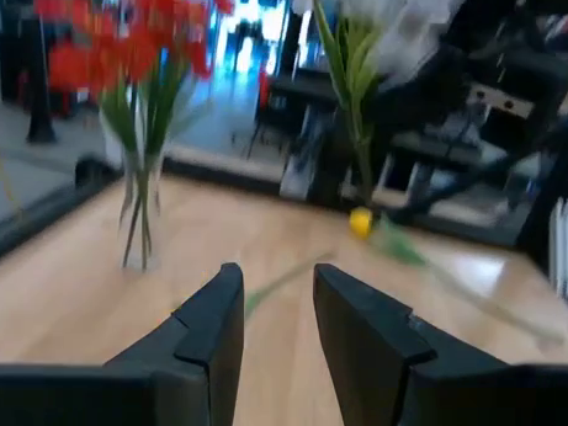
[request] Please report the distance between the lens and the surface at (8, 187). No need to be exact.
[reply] about 260cm
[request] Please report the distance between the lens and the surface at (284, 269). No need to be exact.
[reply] about 55cm
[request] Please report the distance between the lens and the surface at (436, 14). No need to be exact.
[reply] about 29cm
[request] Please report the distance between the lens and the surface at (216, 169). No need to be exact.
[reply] about 81cm
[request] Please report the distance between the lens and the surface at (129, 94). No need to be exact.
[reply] about 37cm
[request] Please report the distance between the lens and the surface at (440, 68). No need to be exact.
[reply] about 29cm
